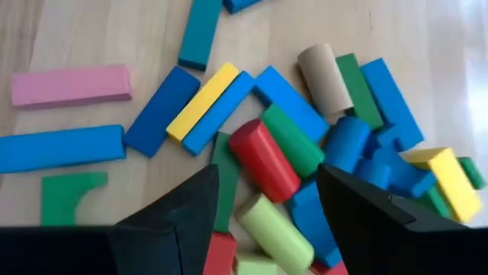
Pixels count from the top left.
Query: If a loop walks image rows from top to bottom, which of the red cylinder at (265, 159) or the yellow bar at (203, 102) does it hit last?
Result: the red cylinder
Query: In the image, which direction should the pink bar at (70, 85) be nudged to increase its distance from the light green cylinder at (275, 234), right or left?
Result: left
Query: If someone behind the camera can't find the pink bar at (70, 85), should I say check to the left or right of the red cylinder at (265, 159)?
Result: left
